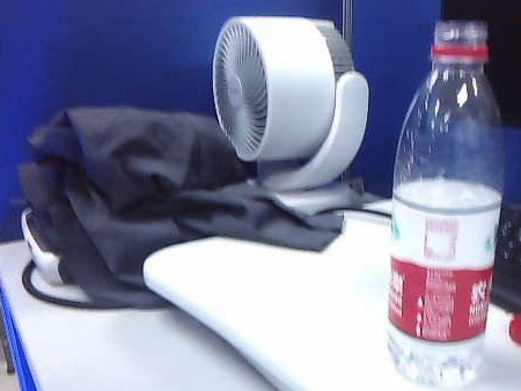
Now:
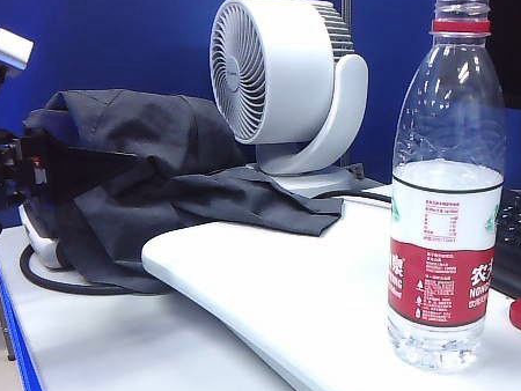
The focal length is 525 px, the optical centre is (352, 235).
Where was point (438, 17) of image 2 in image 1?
[437, 43]
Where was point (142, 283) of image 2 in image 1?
[143, 299]
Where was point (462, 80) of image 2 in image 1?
[461, 103]
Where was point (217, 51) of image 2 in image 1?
[220, 70]
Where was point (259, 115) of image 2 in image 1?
[261, 132]
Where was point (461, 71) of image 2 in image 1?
[459, 93]
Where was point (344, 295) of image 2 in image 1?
[344, 311]
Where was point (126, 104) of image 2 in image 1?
[130, 122]
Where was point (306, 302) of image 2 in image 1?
[306, 318]
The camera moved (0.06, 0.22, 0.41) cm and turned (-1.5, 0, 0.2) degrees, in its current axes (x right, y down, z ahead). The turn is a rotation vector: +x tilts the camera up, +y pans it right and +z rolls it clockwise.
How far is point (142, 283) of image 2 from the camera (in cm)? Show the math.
In image 1: (143, 299)
Lens distortion: small
Corrected for the turn = (143, 299) rotated by (1.5, 0, -0.2) degrees = (144, 286)
Parallax in y = 286 - 283 = 3 px, too small to triangulate
Depth by eye ≈ 55.1 cm
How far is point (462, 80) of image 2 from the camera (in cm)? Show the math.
In image 1: (461, 103)
Lens distortion: small
Corrected for the turn = (461, 103) rotated by (1.5, 0, -0.2) degrees = (461, 88)
Parallax in y = 88 - 80 = 8 px, too small to triangulate
Depth by eye ≈ 28.1 cm
